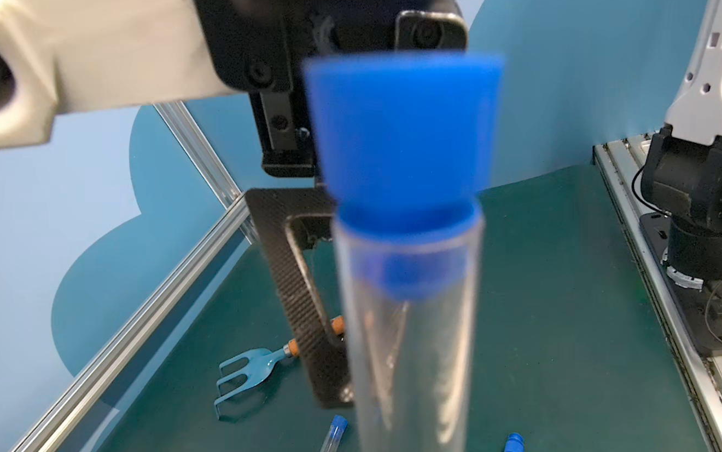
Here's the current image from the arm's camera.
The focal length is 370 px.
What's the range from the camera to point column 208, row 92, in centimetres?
~11.3 centimetres
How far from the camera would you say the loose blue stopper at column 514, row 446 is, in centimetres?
~28.2 centimetres
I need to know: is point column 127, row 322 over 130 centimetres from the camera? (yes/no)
No
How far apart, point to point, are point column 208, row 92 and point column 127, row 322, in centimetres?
~55.3 centimetres
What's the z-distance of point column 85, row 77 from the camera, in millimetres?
~100 millimetres
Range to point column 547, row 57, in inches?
~20.1 inches
